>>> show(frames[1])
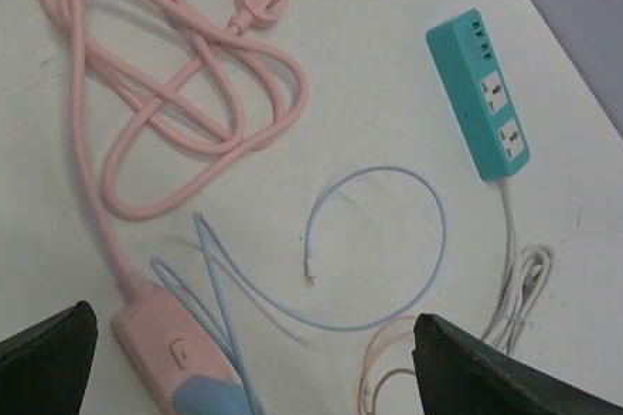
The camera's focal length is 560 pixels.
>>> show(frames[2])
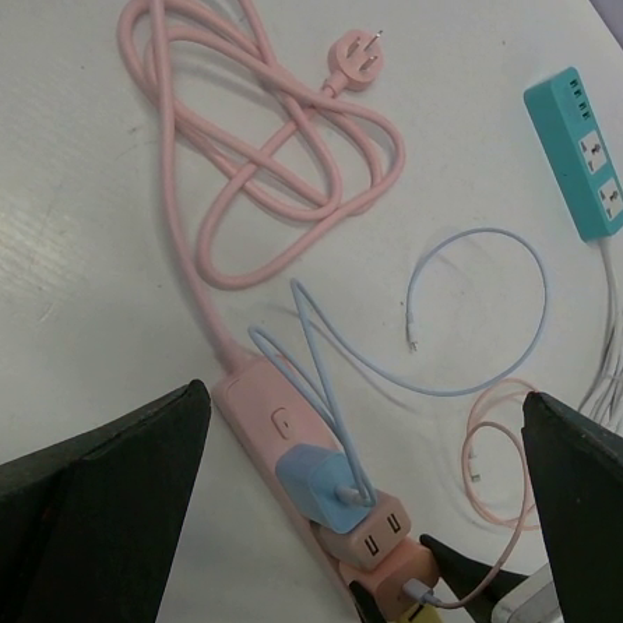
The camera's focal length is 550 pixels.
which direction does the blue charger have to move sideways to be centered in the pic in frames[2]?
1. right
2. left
2

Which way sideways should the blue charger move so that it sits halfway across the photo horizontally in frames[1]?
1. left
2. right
1

